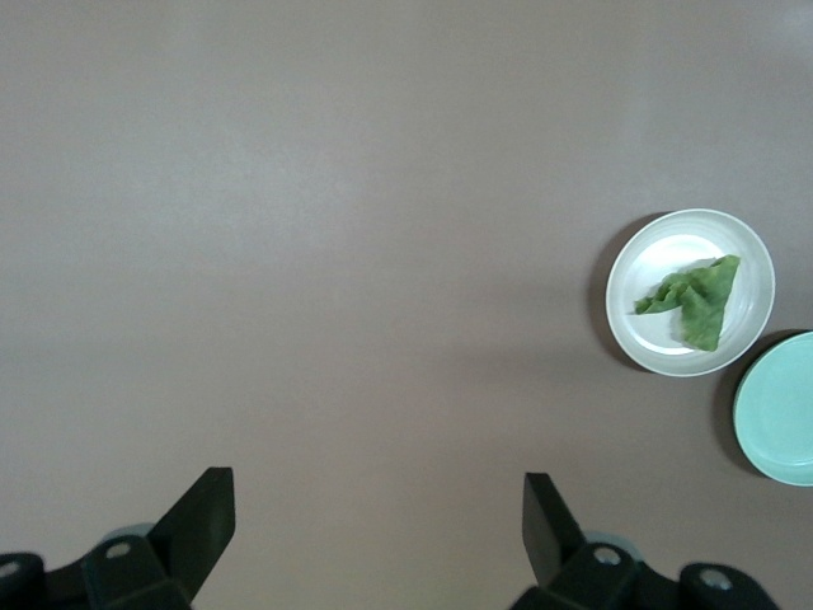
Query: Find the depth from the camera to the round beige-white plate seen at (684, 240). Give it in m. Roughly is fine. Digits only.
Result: 0.58
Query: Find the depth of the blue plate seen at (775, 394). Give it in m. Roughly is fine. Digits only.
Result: 0.61
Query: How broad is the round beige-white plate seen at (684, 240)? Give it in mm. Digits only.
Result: 199
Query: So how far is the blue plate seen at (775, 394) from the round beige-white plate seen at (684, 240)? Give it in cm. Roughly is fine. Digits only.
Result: 23
